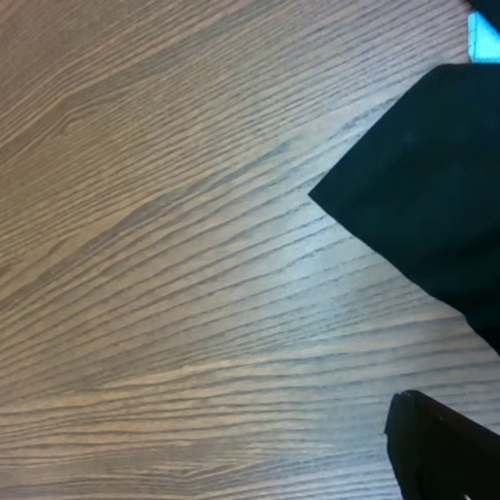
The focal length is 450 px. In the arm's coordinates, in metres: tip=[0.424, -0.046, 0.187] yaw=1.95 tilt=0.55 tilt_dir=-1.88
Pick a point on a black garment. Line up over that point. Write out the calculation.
Black garment: pixel (479, 188)
Where the gripper would land: (330, 280)
Gap right in the image ≈ 0.072 m
Gap up in the image ≈ 0.053 m
Image right, in the arm's axes = (cos(yaw), sin(yaw)) = (cos(1.95), sin(1.95)) = (-0.370, 0.929)
Image up, in the arm's axes = (-sin(yaw), cos(yaw)) = (-0.929, -0.370)
Move = gap right × image right + gap up × image up = 0.072 × (-0.370, 0.929) + 0.053 × (-0.929, -0.370) = (-0.076, 0.047) m
Target = tip + move = (0.424, -0.046) + (-0.076, 0.047) = (0.348, 0.001) m
Distance to move = √((-0.076)² + 0.047²) = 0.089 m
Lined up before the move (within 0.02 m)? 0.089 ≥ 0.02, so no
